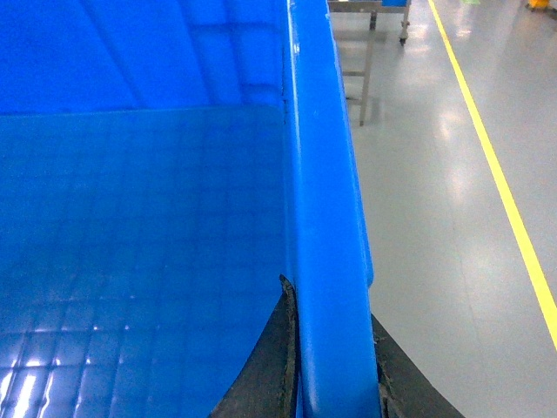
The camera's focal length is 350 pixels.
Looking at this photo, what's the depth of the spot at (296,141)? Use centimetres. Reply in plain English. Its depth is about 9.5 centimetres.
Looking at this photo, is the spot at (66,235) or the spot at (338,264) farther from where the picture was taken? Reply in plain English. It would be the spot at (66,235).
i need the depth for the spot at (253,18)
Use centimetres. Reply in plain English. About 23.5 centimetres from the camera.
